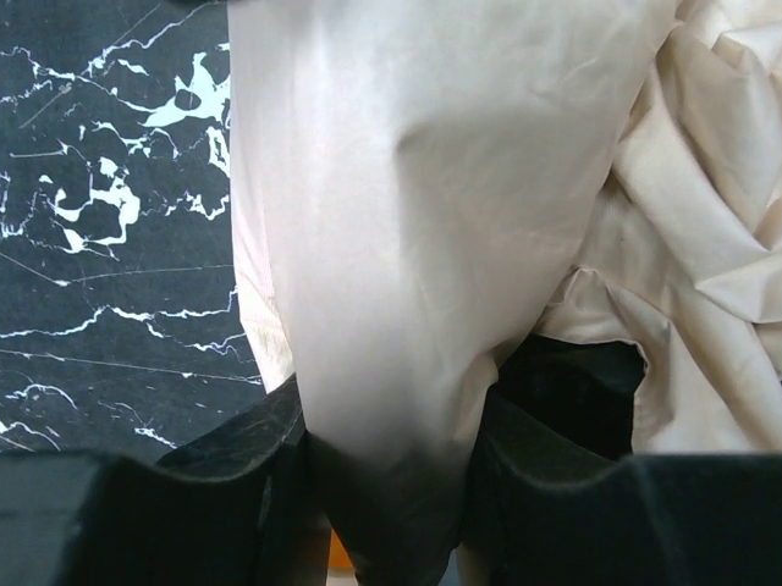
[INFO] fingertip distance (the fabric seen at (x=442, y=232)): 70 millimeters
